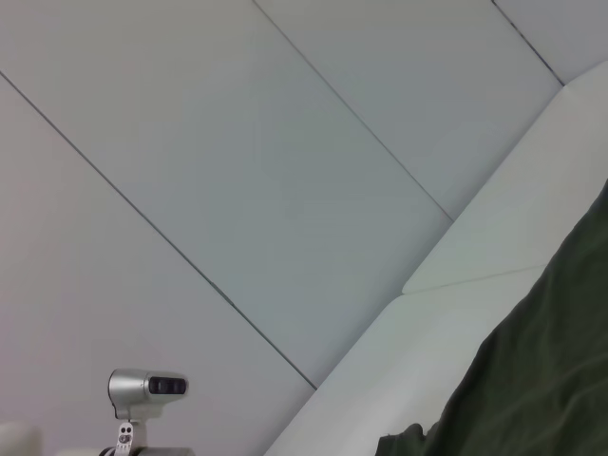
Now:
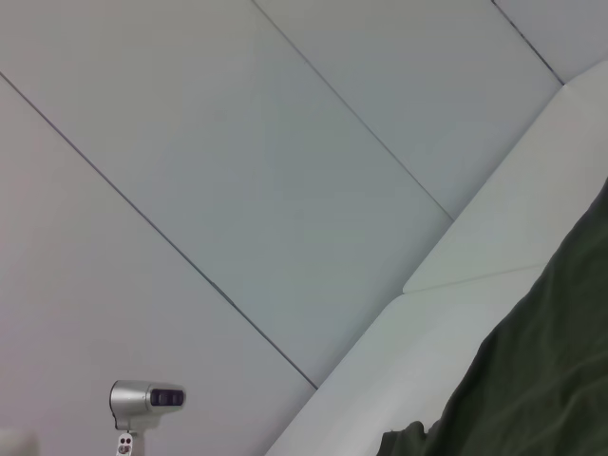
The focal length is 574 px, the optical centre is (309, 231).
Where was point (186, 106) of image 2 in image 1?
[186, 106]
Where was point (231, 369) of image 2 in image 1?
[230, 369]
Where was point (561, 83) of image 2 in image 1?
[562, 84]
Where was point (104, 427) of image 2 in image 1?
[103, 428]
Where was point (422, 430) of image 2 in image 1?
[421, 432]
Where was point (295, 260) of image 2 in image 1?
[295, 261]
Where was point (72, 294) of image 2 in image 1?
[71, 294]
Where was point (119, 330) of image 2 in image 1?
[118, 330]
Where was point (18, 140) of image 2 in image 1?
[17, 139]
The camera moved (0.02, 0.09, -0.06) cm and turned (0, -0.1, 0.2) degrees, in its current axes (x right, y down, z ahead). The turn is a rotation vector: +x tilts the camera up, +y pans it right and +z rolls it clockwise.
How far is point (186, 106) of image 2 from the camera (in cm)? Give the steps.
Same point in image 1: (186, 106)
Lens distortion: small
Without the rotation = (186, 106) rotated by (0, 0.1, -0.2) degrees = (187, 106)
Disparity in x = 187 - 186 = 1 px, too small to triangulate
Depth ≈ 91.9 cm
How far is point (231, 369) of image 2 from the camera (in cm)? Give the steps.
Same point in image 1: (230, 369)
Lens distortion: small
Without the rotation = (230, 369) rotated by (0, 0.1, -0.2) degrees = (232, 369)
Disparity in x = 232 - 231 = 1 px, too small to triangulate
Depth ≈ 87.0 cm
